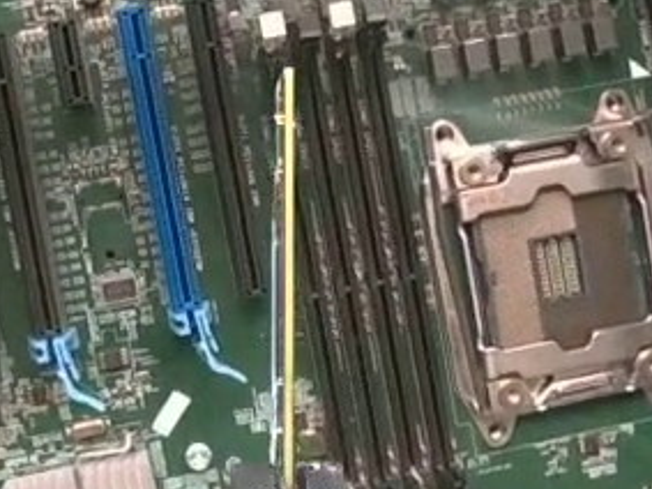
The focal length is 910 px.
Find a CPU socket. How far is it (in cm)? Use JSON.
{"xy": [556, 259], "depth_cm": 28.3}
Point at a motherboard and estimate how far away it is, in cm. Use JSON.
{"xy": [17, 128], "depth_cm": 26.2}
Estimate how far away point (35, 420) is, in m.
0.27
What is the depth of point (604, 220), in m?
0.28
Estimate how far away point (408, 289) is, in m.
0.28
